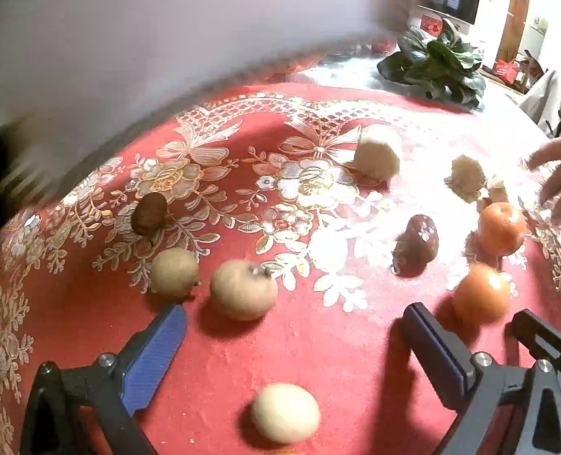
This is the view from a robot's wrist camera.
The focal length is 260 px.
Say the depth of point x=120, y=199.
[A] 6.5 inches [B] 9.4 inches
A
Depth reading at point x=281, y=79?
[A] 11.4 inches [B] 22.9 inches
A
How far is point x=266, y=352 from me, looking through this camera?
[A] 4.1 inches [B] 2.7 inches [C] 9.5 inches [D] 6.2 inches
A
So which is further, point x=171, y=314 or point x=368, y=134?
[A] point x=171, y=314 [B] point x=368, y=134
B
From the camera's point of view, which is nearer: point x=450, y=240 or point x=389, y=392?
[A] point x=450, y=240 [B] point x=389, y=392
B
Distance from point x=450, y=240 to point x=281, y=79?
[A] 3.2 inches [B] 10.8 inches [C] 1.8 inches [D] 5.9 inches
B
